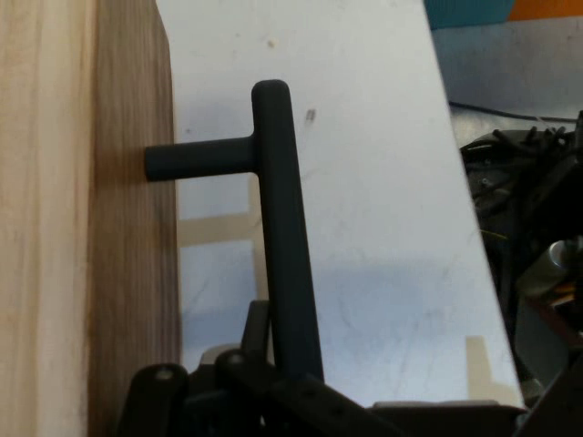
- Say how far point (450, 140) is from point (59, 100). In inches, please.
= 7.6
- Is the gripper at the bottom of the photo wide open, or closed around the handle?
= It looks closed around the handle
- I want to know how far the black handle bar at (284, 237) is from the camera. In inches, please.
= 6.4
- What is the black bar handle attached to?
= The side of a wooden object
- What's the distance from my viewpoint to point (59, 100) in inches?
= 5.3
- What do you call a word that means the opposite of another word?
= An antonym
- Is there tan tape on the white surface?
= Yes
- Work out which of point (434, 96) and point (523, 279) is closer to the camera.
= point (434, 96)
